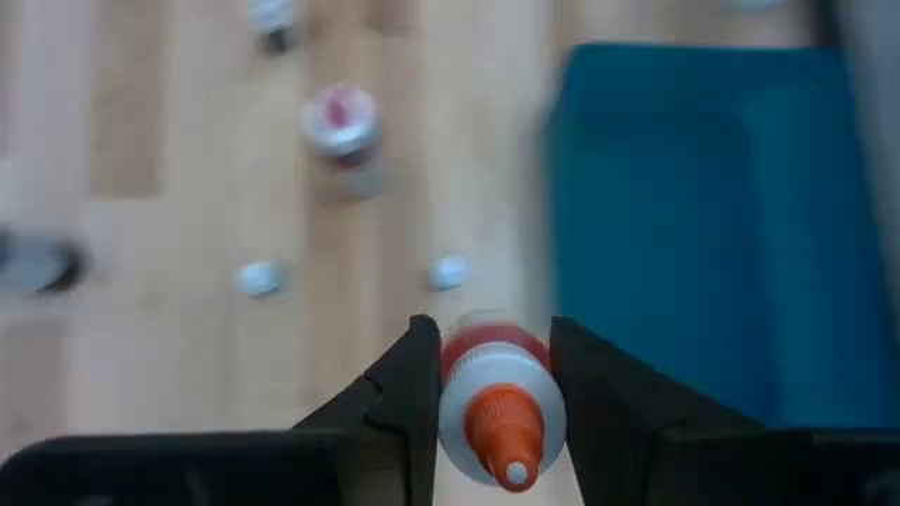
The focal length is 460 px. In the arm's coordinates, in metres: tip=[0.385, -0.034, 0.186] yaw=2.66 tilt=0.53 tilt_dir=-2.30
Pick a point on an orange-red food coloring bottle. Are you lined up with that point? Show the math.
Orange-red food coloring bottle: at (498, 405)
Spot straight below the gripper: (495, 333)
Error right in the picture: about -0.005 m
Error up in the picture: about -0.013 m
Picture right, in the arm's axes = (cos(yaw), sin(yaw)) = (cos(2.66), sin(2.66)) = (-0.886, 0.463)
Picture up, in the arm's axes = (-sin(yaw), cos(yaw)) = (-0.463, -0.886)
Move = error right * picture right + error up * picture up = -0.005 * (-0.886, 0.463) + (-0.013) * (-0.463, -0.886) = (0.010, 0.009) m
New position = tip + move = (0.385, -0.034) + (0.010, 0.009) = (0.395, -0.025) m
Length of the move = sqrt(0.010^2 + 0.009^2) = 0.013 m
Lined up (within 0.02 m)? 0.013 < 0.02, so yes
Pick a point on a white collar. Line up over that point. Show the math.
White collar: at (461, 397)
Spot straight below the gripper: (495, 333)
Error right in the picture: about -0.011 m
Error up in the picture: about -0.011 m
Picture right, in the arm's axes = (cos(yaw), sin(yaw)) = (cos(2.66), sin(2.66)) = (-0.886, 0.463)
Picture up, in the arm's axes = (-sin(yaw), cos(yaw)) = (-0.463, -0.886)
Move = error right * picture right + error up * picture up = -0.011 * (-0.886, 0.463) + (-0.011) * (-0.463, -0.886) = (0.015, 0.005) m
New position = tip + move = (0.385, -0.034) + (0.015, 0.005) = (0.400, -0.029) m
Length of the move = sqrt(0.015^2 + 0.005^2) = 0.016 m
Already lined up (within 0.02 m)? 0.016 < 0.02, so yes
